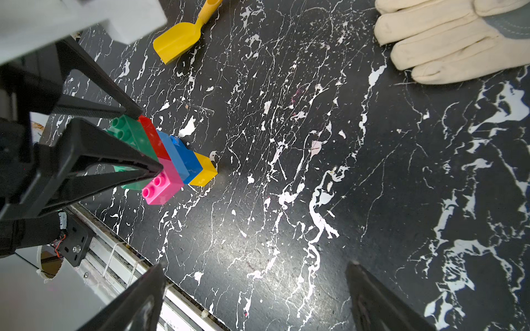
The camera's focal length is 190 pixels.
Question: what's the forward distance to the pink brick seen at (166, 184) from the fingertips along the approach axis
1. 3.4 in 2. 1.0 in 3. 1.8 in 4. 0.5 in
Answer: 1

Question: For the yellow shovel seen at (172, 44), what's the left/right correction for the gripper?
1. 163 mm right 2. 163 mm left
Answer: 2

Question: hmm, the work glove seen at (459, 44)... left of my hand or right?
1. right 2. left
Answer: 1

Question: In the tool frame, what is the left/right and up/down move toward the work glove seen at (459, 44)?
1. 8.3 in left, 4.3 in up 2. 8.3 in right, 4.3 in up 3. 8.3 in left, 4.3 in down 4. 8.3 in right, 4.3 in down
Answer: 2

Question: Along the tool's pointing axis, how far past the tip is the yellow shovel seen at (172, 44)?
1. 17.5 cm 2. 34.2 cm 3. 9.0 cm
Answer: 2

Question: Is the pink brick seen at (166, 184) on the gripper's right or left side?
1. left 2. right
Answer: 1

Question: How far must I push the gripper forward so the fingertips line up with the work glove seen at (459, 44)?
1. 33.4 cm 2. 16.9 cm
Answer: 2

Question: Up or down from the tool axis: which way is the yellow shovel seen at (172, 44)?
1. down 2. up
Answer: 2

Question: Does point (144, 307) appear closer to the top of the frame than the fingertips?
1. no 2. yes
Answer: 1

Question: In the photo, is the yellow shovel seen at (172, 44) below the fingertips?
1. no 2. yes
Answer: 1

